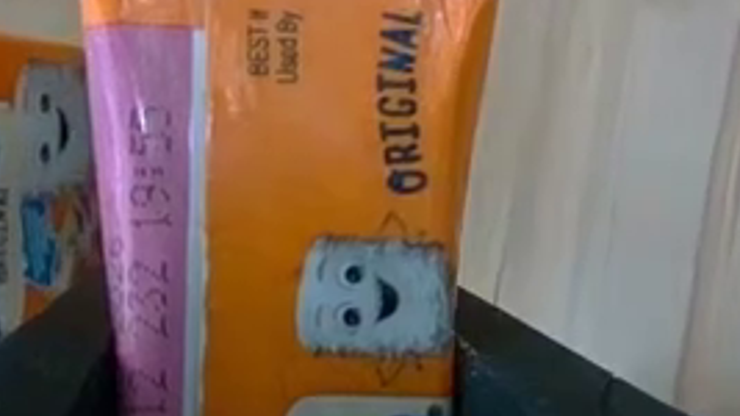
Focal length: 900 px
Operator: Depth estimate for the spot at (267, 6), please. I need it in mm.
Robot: 75 millimeters
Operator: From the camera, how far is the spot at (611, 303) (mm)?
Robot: 350 millimeters
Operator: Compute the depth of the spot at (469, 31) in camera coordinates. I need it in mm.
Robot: 79 millimeters
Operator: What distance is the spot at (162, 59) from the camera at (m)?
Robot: 0.08 meters
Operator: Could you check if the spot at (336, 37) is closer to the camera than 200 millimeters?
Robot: yes
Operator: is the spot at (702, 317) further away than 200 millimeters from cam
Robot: yes
